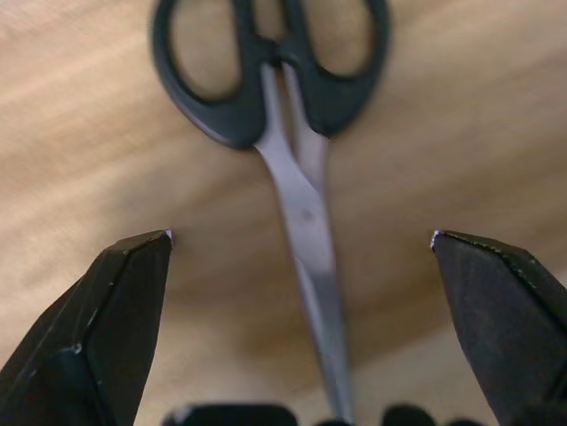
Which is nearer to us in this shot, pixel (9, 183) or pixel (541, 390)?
pixel (541, 390)
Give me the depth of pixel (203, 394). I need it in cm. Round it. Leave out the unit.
11
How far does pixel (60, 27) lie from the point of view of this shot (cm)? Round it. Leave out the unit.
11
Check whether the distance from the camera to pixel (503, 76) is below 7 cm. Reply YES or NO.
NO
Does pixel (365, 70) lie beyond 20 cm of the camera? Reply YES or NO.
NO
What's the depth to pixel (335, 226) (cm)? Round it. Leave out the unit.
11
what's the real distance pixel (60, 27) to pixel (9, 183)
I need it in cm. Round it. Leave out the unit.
5
